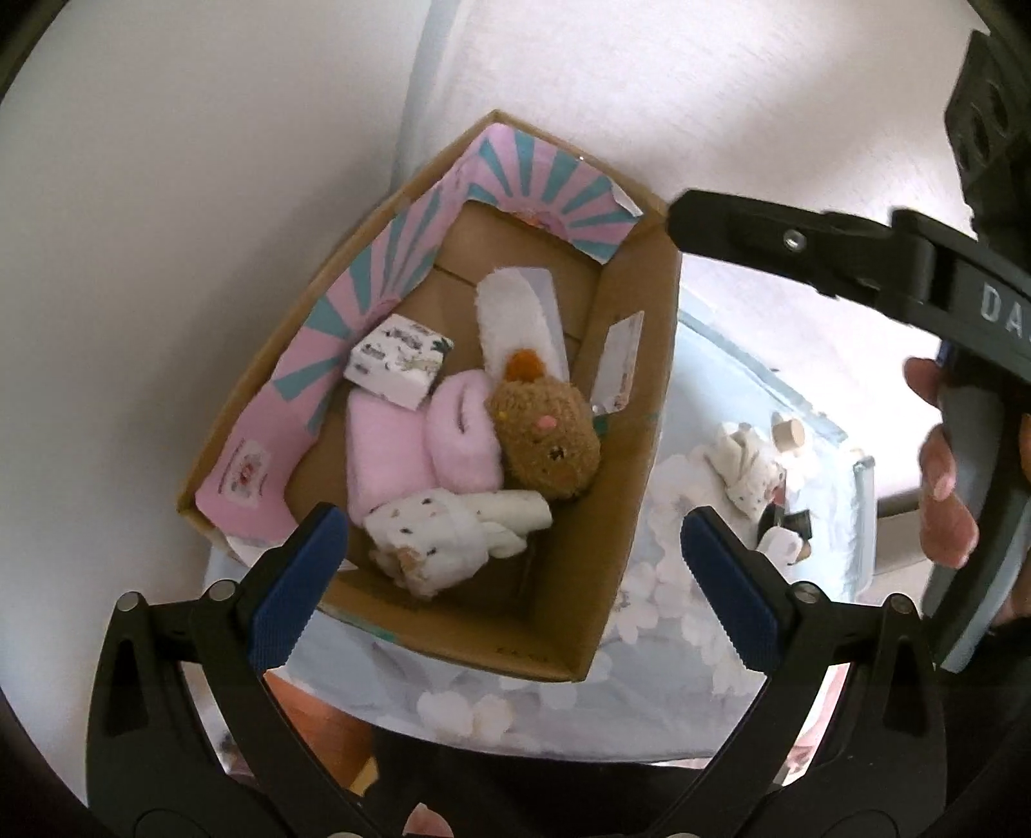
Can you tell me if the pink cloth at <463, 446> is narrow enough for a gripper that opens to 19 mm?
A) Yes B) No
B
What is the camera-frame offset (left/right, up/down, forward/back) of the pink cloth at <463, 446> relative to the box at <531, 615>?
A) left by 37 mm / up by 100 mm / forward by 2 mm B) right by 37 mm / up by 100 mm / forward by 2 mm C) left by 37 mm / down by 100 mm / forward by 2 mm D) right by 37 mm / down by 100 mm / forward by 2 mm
A
